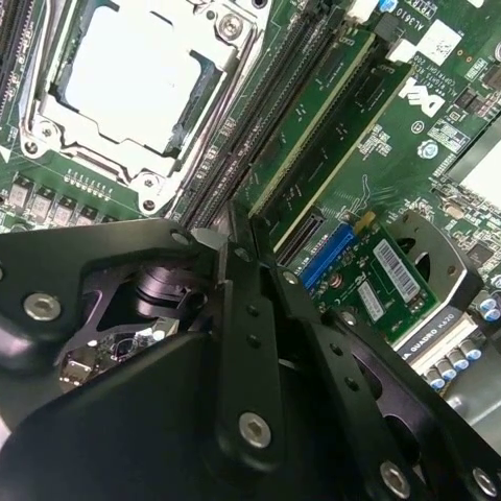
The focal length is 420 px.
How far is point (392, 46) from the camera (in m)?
0.140
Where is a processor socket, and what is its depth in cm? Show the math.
Pixel: (140, 82)
Edge pixels: (56, 33), (224, 116)
Span in the image = √((224 − 56)² + (116 − 33)²) = 187 px
Real span ≈ 6.9 cm
Depth = focal length × real span ÷ span in the image = 420 × 6.9 ÷ 187 = 15.5 cm
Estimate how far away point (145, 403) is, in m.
0.069
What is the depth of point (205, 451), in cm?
6.3
